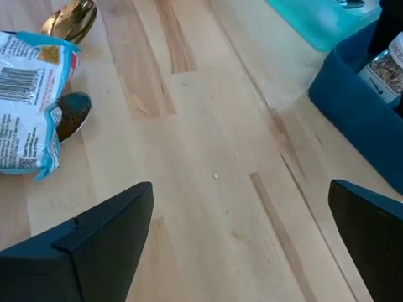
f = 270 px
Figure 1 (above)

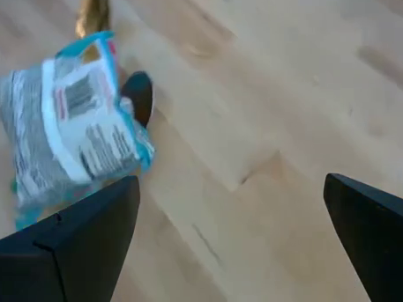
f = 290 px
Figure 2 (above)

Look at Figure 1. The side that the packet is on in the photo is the left.
